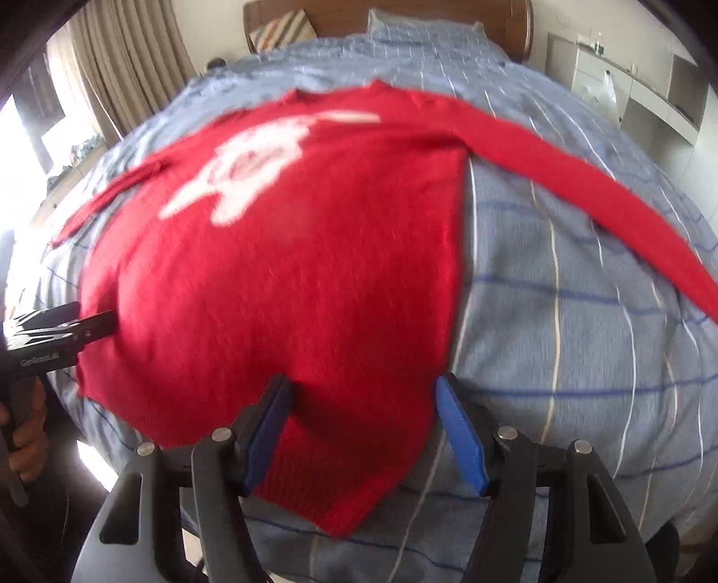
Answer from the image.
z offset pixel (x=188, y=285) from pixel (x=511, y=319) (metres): 0.023
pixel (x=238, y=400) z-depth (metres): 0.111
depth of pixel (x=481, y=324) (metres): 0.110
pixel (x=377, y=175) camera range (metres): 0.158
